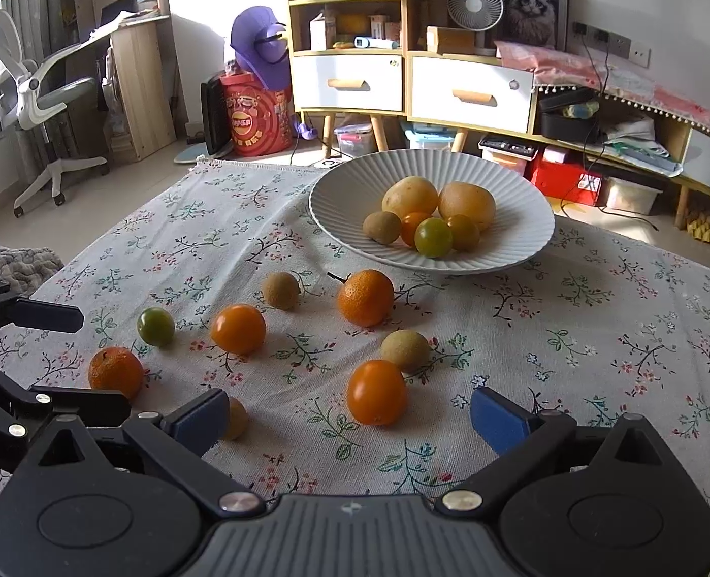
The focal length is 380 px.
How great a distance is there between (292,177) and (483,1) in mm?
972

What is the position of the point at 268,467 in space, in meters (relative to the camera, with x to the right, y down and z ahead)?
(-0.044, 0.091, 0.175)

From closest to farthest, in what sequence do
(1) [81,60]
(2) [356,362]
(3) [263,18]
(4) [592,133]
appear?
(2) [356,362] < (4) [592,133] < (3) [263,18] < (1) [81,60]

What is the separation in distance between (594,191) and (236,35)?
4.182ft

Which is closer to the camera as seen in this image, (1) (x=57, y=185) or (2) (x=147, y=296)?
(2) (x=147, y=296)

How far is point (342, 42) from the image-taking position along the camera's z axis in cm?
103.3

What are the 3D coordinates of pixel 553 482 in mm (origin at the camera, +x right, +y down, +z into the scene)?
(35, 34, 53)

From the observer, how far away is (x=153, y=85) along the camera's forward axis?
4.828 feet

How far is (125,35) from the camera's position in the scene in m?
1.19

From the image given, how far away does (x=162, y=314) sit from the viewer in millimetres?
234

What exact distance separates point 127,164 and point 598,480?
2006 mm

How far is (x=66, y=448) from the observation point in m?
0.06

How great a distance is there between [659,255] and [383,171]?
1.042 ft

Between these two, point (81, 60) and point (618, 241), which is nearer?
point (618, 241)

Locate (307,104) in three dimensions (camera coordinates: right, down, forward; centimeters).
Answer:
(-15.6, -61.5, 115.4)

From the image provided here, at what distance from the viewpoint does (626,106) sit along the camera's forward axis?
0.84 meters

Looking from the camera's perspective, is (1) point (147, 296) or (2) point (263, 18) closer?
(1) point (147, 296)

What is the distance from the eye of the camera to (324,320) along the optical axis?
0.26 m

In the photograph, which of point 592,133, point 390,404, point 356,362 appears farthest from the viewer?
point 592,133

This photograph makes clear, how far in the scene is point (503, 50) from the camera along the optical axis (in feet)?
2.93

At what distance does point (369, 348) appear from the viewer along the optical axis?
0.774 ft

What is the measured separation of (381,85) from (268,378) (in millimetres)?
1075

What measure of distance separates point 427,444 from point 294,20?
49.98 inches
